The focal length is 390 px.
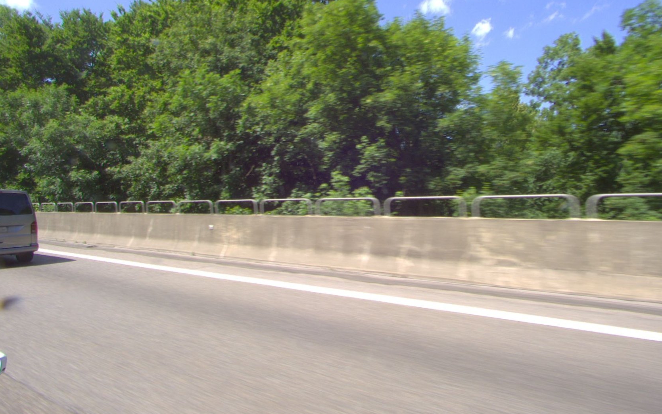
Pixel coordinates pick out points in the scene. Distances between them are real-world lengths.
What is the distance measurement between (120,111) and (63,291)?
2907cm

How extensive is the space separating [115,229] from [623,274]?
1561 centimetres

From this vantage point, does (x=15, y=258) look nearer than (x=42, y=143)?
Yes

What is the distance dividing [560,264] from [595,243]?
0.62m

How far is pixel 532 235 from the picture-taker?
6.60 metres

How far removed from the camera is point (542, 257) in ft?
21.3

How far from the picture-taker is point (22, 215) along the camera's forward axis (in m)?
10.3

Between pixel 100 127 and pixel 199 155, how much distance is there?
17.2 m

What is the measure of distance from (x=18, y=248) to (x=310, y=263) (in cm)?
743

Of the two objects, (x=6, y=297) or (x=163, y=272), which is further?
(x=163, y=272)

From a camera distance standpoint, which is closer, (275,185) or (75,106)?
(275,185)

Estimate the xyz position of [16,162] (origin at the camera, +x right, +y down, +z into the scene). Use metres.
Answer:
(-28.59, -3.88, 36.98)

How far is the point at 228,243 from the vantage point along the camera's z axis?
11.1 meters

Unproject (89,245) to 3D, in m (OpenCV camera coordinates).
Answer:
(-9.22, 1.41, 15.39)

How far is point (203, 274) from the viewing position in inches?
348

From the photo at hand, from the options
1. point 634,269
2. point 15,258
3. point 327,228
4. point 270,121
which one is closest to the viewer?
point 634,269

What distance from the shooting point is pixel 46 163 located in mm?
28254

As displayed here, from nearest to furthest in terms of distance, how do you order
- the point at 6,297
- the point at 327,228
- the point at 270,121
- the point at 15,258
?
the point at 6,297 < the point at 327,228 < the point at 15,258 < the point at 270,121

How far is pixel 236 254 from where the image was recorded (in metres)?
10.8

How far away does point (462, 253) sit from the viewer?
7.26m

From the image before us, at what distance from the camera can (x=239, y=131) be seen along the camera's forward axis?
60.1 feet

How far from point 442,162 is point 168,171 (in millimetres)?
14352

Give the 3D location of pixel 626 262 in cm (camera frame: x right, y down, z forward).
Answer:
(459, 83, 582)
